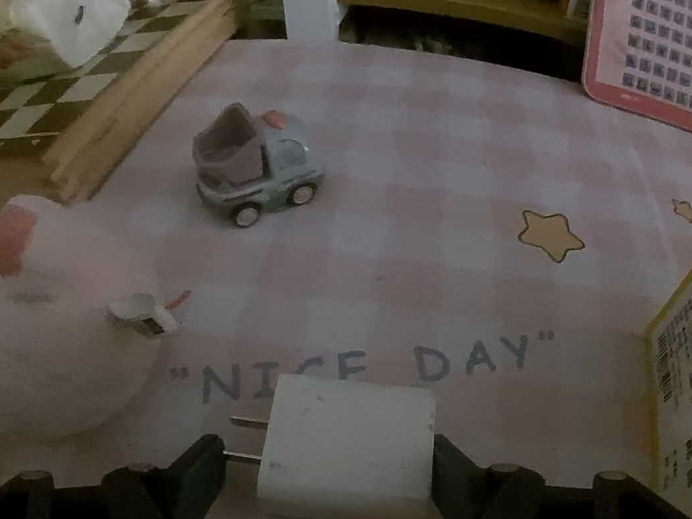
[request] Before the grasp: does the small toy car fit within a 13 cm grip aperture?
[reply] yes
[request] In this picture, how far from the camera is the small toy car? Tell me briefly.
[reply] 21.5 cm or so.
